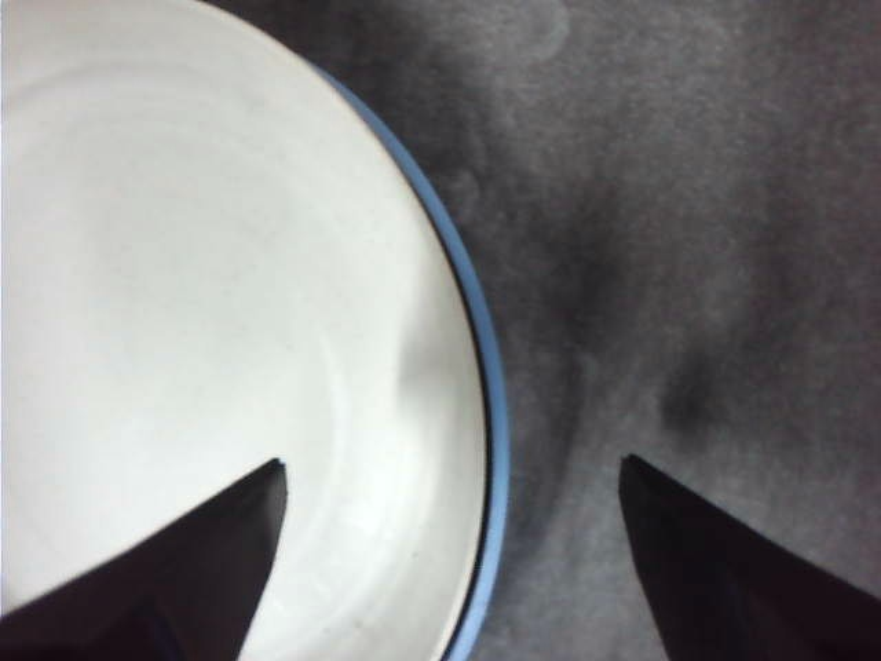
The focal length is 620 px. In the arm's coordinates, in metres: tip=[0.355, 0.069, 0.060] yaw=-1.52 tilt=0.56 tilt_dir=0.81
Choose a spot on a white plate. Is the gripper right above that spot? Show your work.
White plate: at (230, 292)
Going straight down, the gripper lands at: (475, 468)
Gap right in the picture ≈ -0.077 m
Gap up in the picture ≈ 0.040 m
Picture right, in the arm's axes = (cos(yaw), sin(yaw)) = (cos(-1.52), sin(-1.52)) = (0.051, -0.999)
Picture up, in the arm's axes = (-sin(yaw), cos(yaw)) = (0.999, 0.051)
Move = gap right * picture right + gap up * picture up = -0.077 * (0.051, -0.999) + 0.040 * (0.999, 0.051) = (0.036, 0.079) m
Target = tip + move = (0.355, 0.069) + (0.036, 0.079) = (0.391, 0.148) m
Length of the move = sqrt(0.036^2 + 0.079^2) = 0.087 m
Lined up (within 0.02 m)? 0.087 >= 0.02, so no
